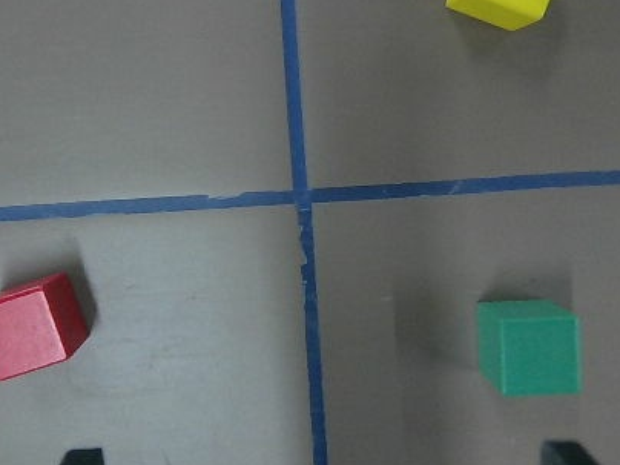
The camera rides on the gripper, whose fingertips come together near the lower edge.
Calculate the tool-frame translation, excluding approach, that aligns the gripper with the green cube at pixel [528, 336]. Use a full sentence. To line the gripper up with the green cube at pixel [528, 336] in its own frame, it should move 0.149 m right and 0.054 m down.
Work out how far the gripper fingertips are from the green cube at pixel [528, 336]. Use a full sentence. From the end effector fingertips to the green cube at pixel [528, 336] it is 0.316 m.
